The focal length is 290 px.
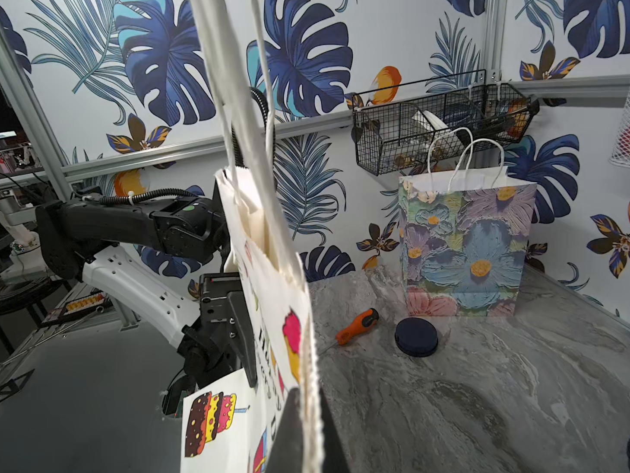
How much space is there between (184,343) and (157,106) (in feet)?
1.529

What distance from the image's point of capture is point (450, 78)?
74.3 cm

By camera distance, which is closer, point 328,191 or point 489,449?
point 489,449

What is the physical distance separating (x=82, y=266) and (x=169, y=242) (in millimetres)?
174

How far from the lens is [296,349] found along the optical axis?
0.314 feet

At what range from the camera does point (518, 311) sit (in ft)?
2.071

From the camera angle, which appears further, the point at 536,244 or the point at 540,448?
the point at 536,244

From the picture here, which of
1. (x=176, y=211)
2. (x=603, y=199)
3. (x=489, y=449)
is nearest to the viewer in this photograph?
(x=176, y=211)

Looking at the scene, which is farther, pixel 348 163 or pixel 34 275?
pixel 34 275

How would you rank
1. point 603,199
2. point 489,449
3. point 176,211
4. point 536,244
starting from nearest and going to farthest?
point 176,211, point 489,449, point 603,199, point 536,244

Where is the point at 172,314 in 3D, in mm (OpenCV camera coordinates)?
(-235, 120, 469)

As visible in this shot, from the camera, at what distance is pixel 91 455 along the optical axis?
1.546 ft

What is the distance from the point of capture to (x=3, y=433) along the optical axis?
0.524m

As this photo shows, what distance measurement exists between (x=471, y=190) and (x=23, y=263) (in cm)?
150.3

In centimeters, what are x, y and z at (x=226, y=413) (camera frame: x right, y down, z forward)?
(-9.0, 16.8, 29.2)

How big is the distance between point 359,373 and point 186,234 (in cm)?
39.0

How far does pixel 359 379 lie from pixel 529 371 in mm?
291

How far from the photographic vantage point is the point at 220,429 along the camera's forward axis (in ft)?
0.926

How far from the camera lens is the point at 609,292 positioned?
616 millimetres

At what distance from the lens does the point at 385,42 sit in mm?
677

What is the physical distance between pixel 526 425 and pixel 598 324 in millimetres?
294

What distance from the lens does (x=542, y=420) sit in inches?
17.26

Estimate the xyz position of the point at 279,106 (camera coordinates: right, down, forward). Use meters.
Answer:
(-0.084, -0.281, 0.675)
